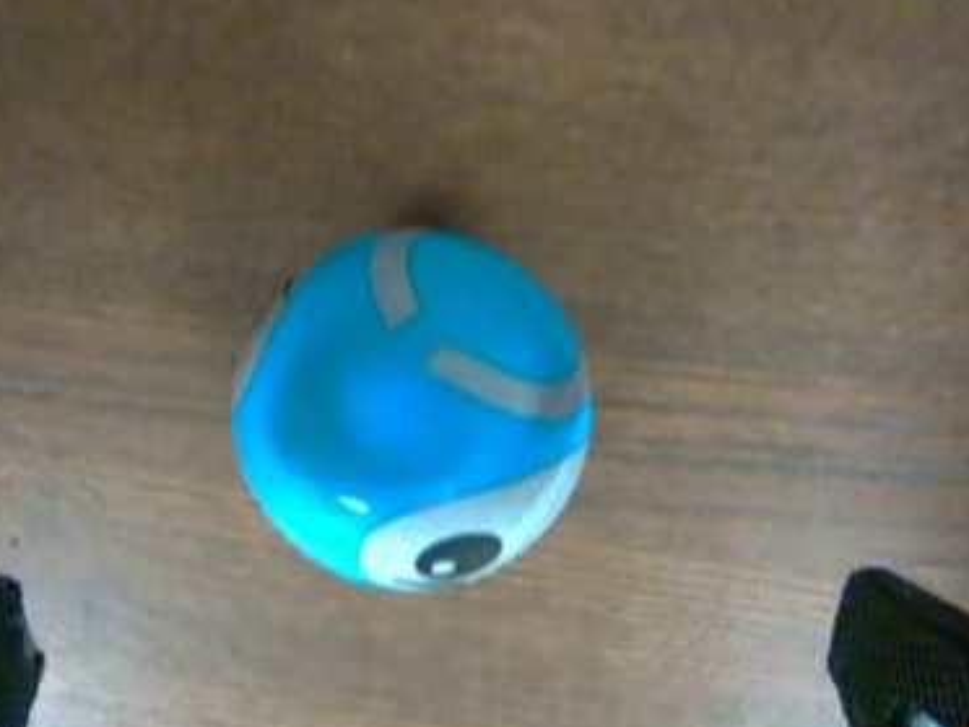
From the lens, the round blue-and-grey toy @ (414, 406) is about five inches away.
